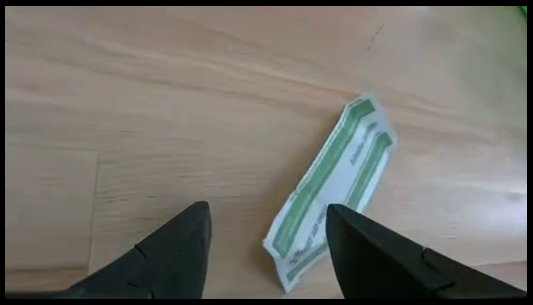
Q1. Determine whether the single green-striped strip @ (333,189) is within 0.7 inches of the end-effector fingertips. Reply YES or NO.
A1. NO

